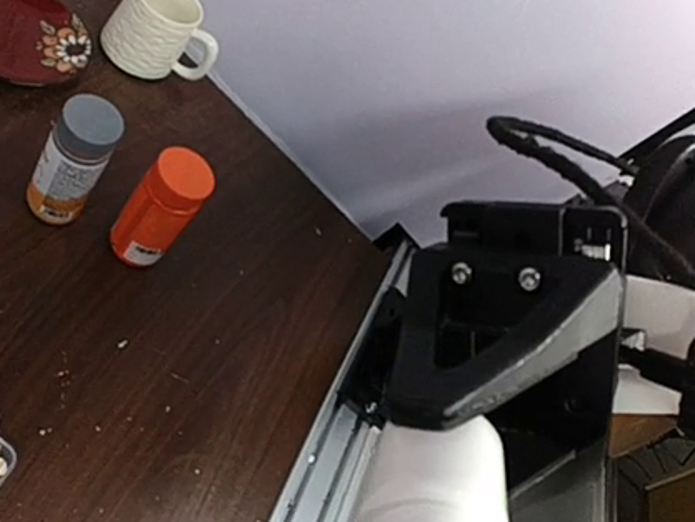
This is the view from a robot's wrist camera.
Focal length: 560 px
How far from the camera would you say the point at x=127, y=404 is? Roughly is fine.
Answer: 41 centimeters.
Estimate depth: the point at x=467, y=132. Roughly is fine.
Answer: 69 centimeters.
If I'm looking through this camera, how far away is the point at x=437, y=429? Roughly is fine.
Answer: 11 centimeters.
Estimate the distance from the camera to the point at x=402, y=407. Roughly is fine.
Answer: 11 centimeters.
